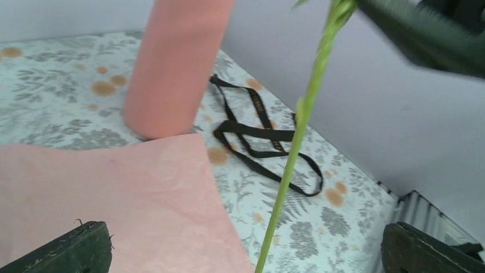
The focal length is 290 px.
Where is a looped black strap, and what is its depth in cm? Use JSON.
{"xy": [278, 136], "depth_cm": 63.5}
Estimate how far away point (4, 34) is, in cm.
49.8
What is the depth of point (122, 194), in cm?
40.2
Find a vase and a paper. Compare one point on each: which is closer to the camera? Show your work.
Vase: at (191, 11), depth: about 34.6 cm
Paper: at (140, 187), depth: about 42.0 cm
Comparison: 34.6 < 42.0
Answer: vase
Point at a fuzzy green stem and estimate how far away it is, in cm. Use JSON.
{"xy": [344, 5], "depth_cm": 12.9}
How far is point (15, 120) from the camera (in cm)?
41.4
